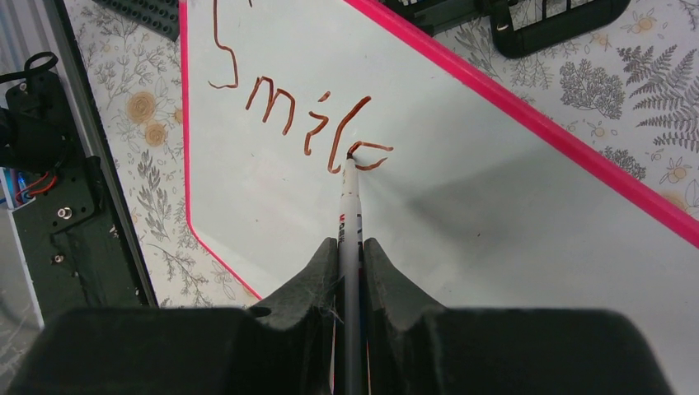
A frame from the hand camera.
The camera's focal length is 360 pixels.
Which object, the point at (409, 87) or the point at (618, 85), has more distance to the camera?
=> The point at (618, 85)
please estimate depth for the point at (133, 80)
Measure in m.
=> Roughly 0.433 m
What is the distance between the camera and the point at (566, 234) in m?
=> Roughly 0.141 m
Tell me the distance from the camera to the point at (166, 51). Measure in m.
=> Roughly 0.431 m
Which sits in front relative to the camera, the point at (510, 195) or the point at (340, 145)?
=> The point at (510, 195)
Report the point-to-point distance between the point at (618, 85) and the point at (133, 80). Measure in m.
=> Roughly 0.543 m
